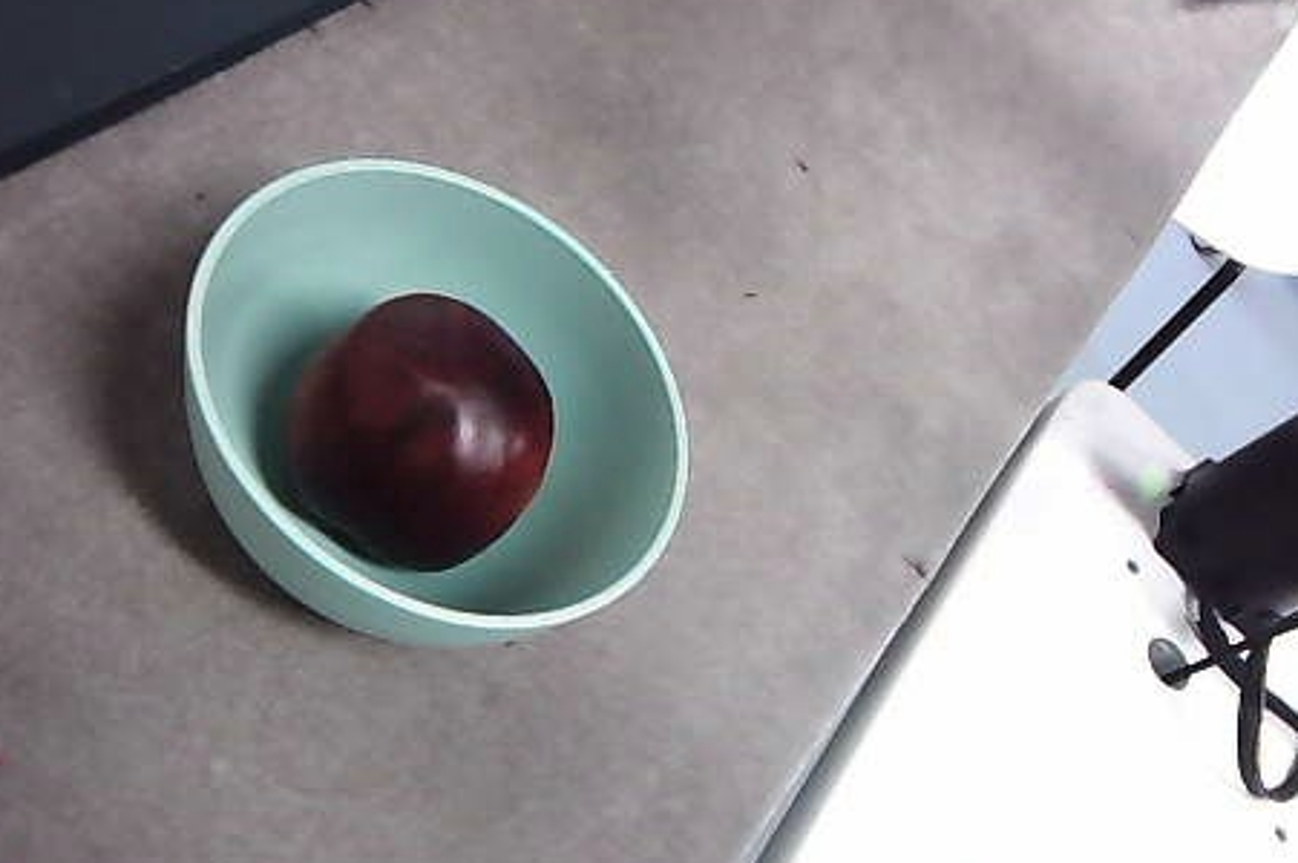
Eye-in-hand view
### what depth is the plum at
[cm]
28.7

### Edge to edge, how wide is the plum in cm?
5.7

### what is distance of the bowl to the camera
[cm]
31.4

